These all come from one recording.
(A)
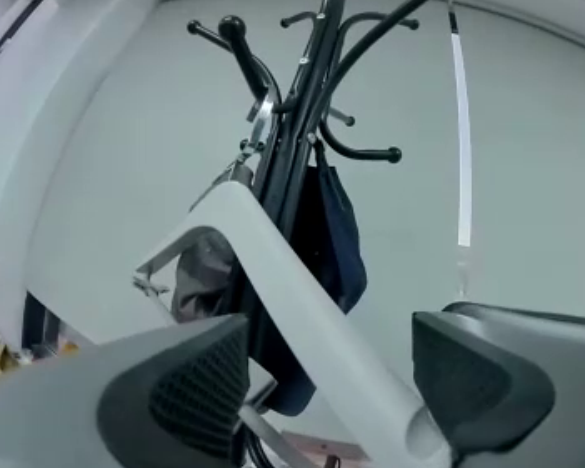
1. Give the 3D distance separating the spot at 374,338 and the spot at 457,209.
447 mm
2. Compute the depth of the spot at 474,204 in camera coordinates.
640 mm
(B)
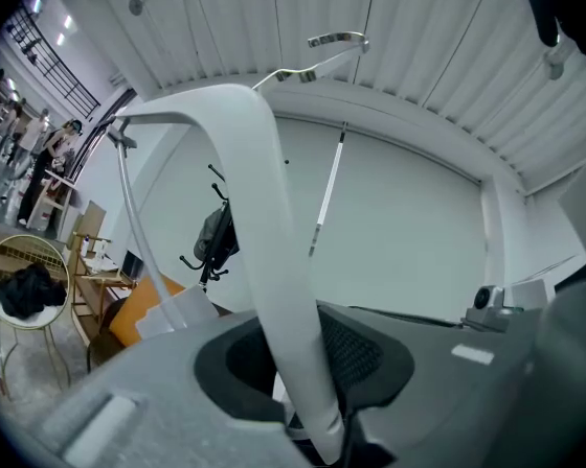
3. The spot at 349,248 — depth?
1096 mm
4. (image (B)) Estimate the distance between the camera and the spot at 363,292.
1016 mm
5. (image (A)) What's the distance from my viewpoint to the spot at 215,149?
856 mm
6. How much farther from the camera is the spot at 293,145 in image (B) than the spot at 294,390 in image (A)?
1120 mm
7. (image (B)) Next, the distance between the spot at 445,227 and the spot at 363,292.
1038 mm
